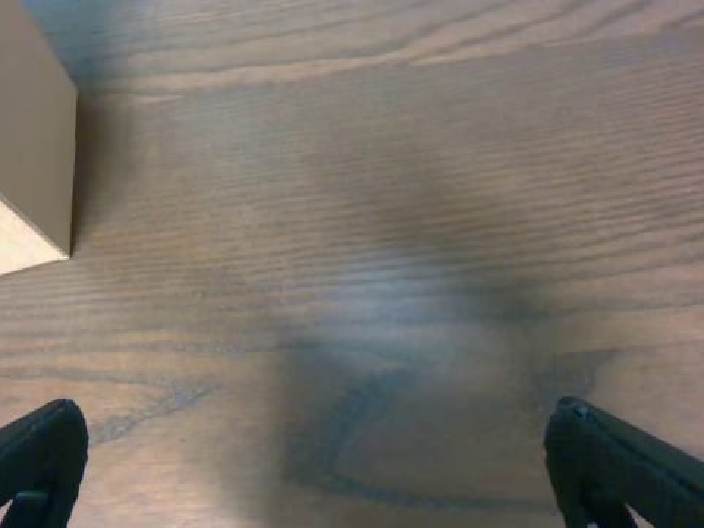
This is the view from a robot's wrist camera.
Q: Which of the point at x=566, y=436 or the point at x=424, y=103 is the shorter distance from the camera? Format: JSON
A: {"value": "point at x=566, y=436"}
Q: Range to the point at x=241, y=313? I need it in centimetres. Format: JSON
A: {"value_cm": 20.8}
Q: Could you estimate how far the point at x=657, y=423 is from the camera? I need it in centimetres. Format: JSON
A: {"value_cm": 17.9}
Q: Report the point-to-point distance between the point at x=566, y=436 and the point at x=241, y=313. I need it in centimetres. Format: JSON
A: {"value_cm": 14.7}
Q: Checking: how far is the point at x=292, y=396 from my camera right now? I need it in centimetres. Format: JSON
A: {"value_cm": 18.9}
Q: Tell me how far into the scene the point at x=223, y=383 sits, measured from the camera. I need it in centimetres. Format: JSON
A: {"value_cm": 19.3}
